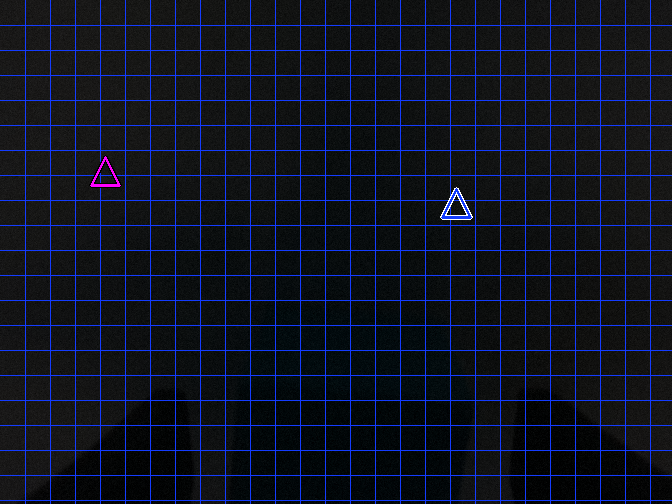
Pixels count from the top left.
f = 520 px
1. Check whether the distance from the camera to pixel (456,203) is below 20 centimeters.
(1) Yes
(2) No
1
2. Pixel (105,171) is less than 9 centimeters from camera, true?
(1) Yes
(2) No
2
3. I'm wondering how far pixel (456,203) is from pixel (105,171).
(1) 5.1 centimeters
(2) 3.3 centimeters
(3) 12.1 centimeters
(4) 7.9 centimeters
4
